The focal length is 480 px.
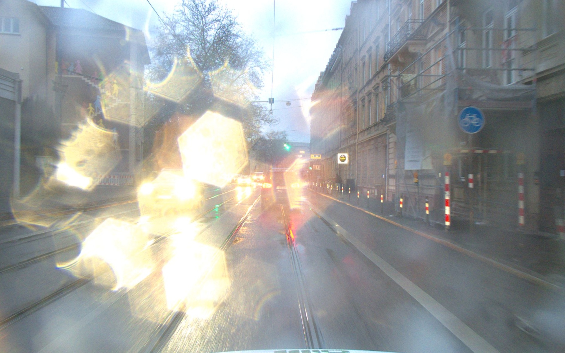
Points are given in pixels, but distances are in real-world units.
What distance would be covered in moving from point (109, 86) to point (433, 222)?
38.6 metres

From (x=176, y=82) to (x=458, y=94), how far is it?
31.0m

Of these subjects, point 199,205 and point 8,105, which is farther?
point 8,105

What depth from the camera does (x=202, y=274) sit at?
7.24 meters

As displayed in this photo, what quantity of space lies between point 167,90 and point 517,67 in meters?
29.4

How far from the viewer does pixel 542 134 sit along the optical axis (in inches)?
518

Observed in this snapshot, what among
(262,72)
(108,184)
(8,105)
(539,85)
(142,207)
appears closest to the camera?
(539,85)

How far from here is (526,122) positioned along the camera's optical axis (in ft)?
43.2

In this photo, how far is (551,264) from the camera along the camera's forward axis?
12.7 metres

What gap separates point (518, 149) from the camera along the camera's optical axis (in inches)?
522

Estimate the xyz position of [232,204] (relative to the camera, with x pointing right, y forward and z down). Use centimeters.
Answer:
(-241, 2093, 127)

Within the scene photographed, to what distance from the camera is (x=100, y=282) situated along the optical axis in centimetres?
656

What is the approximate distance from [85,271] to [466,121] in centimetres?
846

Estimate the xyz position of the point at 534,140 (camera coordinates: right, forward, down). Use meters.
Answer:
(6.85, 13.17, -0.87)

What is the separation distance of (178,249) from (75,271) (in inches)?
92.9

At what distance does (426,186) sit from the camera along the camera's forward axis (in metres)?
13.4

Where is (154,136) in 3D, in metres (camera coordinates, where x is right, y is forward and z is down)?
(-11.16, 40.04, -2.95)

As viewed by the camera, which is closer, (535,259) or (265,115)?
(535,259)

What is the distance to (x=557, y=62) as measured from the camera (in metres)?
12.0

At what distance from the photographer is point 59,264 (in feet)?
25.5

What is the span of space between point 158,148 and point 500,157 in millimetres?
71974

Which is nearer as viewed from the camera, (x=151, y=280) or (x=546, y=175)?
(x=151, y=280)

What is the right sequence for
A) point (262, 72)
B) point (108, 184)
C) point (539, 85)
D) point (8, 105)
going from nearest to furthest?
point (539, 85) < point (8, 105) < point (262, 72) < point (108, 184)
